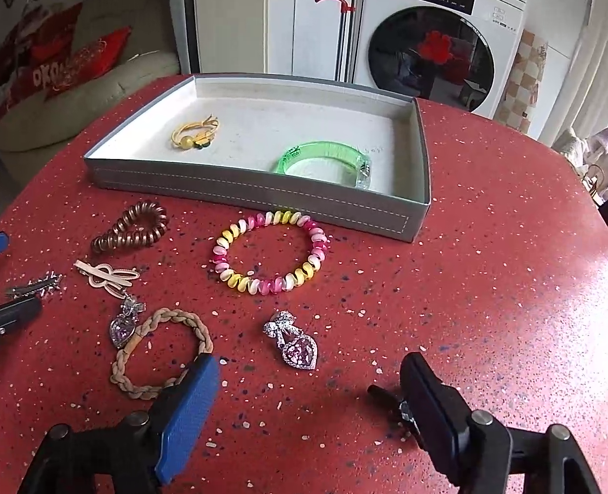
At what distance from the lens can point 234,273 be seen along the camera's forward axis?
171 mm

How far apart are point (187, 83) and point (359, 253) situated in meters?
0.328

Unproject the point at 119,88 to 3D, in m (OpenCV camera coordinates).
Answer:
(-0.548, -0.494, 0.688)

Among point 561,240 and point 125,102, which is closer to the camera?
point 561,240

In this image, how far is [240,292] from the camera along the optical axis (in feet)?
0.562

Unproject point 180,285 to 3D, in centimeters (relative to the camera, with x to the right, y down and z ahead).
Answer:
(-7.6, 2.2, 17.3)

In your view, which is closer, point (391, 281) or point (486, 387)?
point (486, 387)

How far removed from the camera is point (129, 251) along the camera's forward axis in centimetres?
18.9

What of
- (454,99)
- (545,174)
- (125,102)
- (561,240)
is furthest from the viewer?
(454,99)

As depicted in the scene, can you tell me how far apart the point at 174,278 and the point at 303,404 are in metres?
0.109

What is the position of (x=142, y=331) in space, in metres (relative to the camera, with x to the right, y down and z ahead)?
(-0.090, 0.044, 0.144)

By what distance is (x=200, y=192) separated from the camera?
0.700ft

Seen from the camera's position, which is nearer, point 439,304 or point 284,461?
point 284,461

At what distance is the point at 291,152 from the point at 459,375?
0.202 metres

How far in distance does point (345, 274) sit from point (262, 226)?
0.218 ft

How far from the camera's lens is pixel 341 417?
127 millimetres

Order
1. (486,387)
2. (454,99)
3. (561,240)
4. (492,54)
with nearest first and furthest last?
(486,387) → (561,240) → (492,54) → (454,99)

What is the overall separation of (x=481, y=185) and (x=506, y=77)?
1066mm

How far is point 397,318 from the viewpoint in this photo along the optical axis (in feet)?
0.536

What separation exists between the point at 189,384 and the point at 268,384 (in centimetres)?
6.2

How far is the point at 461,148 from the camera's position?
1.009 feet

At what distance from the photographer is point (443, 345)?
0.501ft

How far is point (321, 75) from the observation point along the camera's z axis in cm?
113.7
